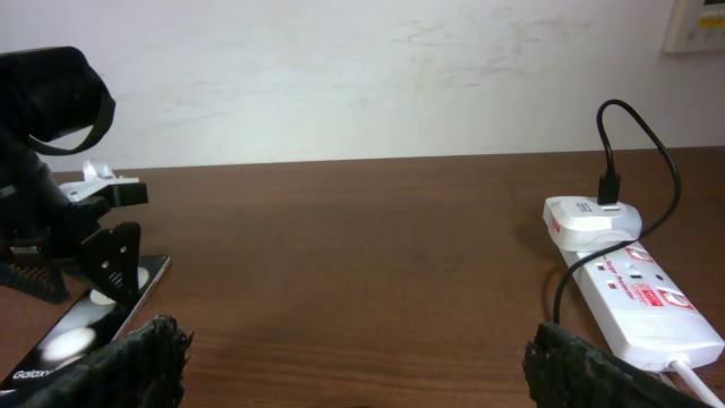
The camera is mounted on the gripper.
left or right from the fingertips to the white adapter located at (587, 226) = Right.
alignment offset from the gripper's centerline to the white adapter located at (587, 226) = Right: 197 mm and down: 79 mm.
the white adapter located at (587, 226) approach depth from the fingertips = 210 mm.
